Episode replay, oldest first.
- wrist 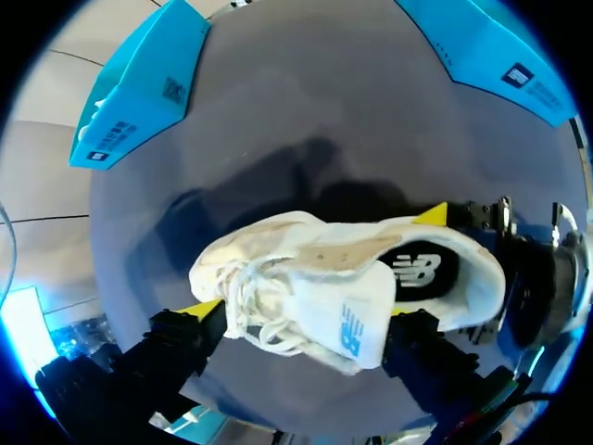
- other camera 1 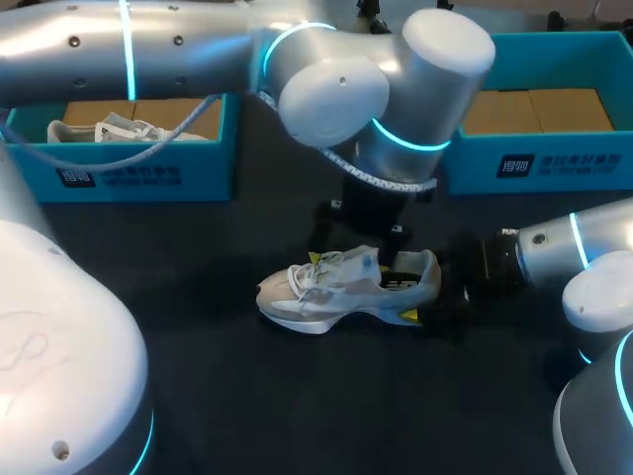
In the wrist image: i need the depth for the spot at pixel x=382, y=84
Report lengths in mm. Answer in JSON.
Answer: {"value_mm": 173}
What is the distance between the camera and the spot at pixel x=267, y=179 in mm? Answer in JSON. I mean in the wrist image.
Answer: {"value_mm": 217}
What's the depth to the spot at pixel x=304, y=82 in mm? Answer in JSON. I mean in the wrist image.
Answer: {"value_mm": 197}
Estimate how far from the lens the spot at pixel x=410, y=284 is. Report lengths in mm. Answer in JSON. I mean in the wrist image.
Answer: {"value_mm": 149}
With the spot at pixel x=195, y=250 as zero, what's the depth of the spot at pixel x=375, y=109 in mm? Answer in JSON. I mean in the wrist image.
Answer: {"value_mm": -72}
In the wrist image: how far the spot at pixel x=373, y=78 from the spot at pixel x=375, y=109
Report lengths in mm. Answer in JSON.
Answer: {"value_mm": 50}
